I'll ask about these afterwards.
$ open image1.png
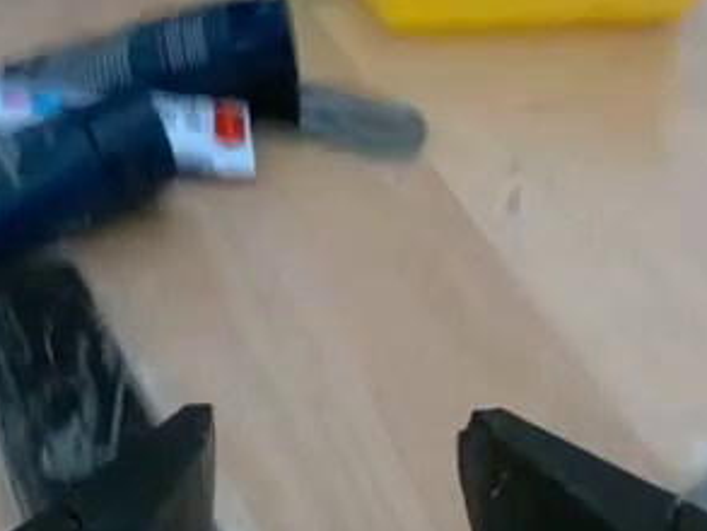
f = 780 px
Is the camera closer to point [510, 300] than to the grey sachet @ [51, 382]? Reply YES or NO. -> NO
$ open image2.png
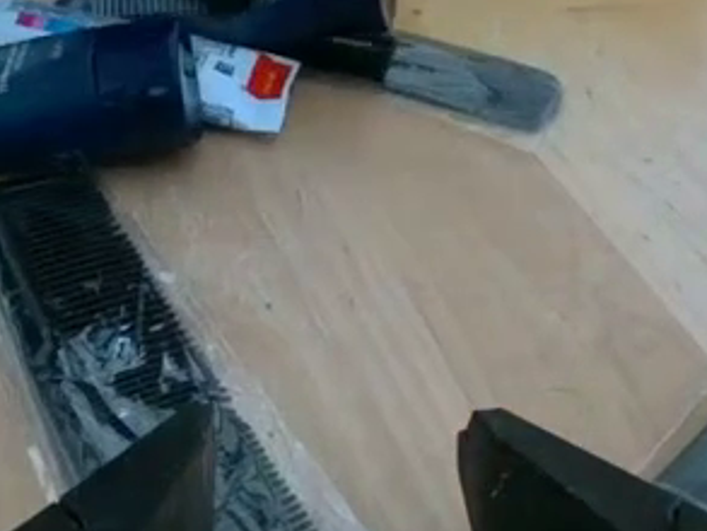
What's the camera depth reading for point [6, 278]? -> Around 14.8 cm
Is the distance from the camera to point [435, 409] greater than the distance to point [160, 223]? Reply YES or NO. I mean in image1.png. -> NO
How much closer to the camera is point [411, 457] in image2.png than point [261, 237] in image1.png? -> 7.5 cm
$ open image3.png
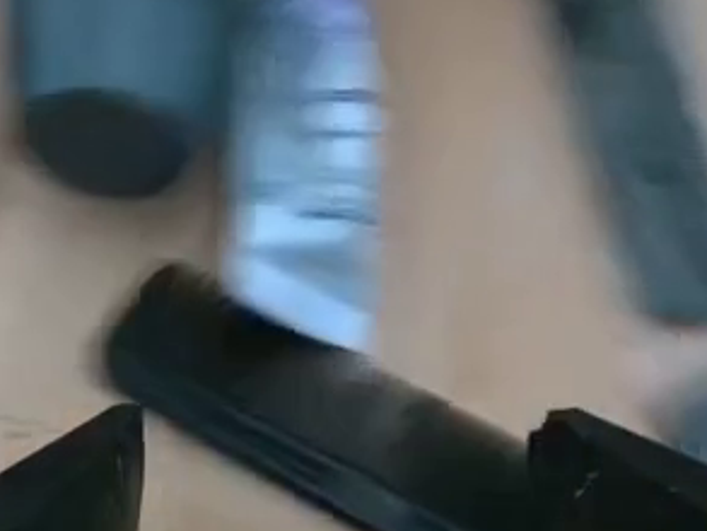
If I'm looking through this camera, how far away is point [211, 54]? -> Around 14.5 cm
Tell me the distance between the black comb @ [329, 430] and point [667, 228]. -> Around 8.8 cm
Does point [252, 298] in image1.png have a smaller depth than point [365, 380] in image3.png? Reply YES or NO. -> NO
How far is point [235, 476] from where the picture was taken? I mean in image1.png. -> Around 14.4 cm
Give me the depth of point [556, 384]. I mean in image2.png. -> Around 14.3 cm
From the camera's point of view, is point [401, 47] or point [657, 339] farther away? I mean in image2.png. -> Point [401, 47]
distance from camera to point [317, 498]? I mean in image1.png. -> Around 14.2 cm
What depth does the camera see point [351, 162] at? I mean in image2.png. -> Around 19.1 cm
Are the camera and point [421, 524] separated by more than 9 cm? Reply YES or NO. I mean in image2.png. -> YES
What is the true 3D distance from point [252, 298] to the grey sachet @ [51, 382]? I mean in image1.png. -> Around 5.1 cm
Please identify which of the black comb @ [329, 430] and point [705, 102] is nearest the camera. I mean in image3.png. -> The black comb @ [329, 430]
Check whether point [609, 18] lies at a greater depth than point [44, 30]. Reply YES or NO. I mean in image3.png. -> YES
